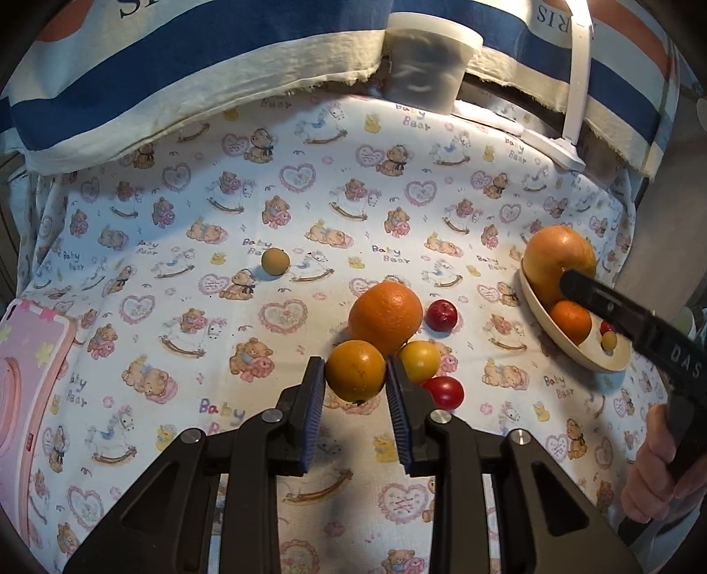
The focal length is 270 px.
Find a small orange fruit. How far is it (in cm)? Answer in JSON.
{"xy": [355, 370], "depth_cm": 11.1}
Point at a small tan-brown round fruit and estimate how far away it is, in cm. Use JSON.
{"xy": [275, 261], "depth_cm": 21.7}
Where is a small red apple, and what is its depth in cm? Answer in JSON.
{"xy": [440, 315], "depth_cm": 20.1}
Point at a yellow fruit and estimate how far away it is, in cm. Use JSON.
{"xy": [419, 361], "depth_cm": 16.0}
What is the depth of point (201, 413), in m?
0.134
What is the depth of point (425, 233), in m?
0.301
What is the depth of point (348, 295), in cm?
22.5
